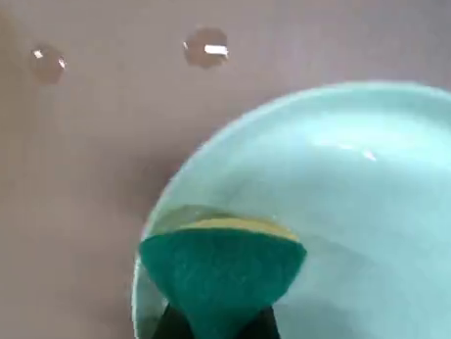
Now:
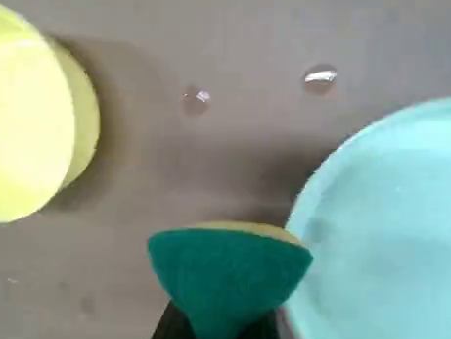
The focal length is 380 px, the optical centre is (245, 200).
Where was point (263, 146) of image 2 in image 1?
[134, 131]
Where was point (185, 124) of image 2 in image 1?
[35, 95]
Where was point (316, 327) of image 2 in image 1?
out of view
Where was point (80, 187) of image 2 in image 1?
out of view
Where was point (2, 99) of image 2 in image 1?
out of view
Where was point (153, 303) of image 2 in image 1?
out of view
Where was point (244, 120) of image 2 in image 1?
[110, 94]
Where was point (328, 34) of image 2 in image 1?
out of view
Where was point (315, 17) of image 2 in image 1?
out of view
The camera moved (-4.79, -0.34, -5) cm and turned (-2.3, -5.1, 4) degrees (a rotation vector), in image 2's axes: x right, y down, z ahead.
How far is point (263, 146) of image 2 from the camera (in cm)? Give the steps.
In image 1: (134, 131)
Lens distortion: small
Corrected for the turn = (134, 131) rotated by (2.3, 5.1, -4) degrees = (164, 123)
Parallax in x = 164 - 263 = -99 px
Pixels from centre = 164 - 245 = -81 px
Depth = (focal length * move right - pixels from centre * move ahead) / parallax = (380 * (-4.79) - (-81) * (-5)) / (-99) = (-1820.2 - 405) / (-99) = -2225.2 / (-99) = 22.5 cm
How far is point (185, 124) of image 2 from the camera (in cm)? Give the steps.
In image 1: (35, 95)
Lens distortion: small
Corrected for the turn = (35, 95) rotated by (2.3, 5.1, -4) degrees = (68, 97)
Parallax in x = 68 - 185 = -117 px
Pixels from centre = 68 - 245 = -177 px
Depth = (focal length * move right - pixels from centre * move ahead) / parallax = (380 * (-4.79) - (-177) * (-5)) / (-117) = (-1820.2 - 885) / (-117) = -2705.2 / (-117) = 23.1 cm
